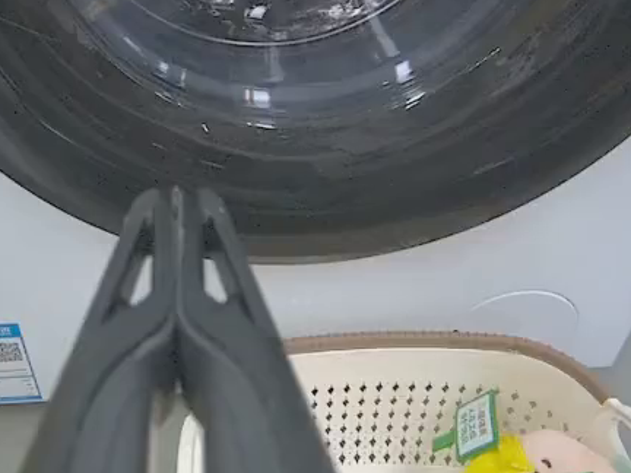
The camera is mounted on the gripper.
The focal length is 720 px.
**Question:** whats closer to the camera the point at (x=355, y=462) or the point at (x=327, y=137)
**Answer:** The point at (x=327, y=137)

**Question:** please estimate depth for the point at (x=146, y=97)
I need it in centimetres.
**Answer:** 43 cm

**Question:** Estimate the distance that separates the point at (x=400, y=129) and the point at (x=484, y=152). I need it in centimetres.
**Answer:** 5 cm

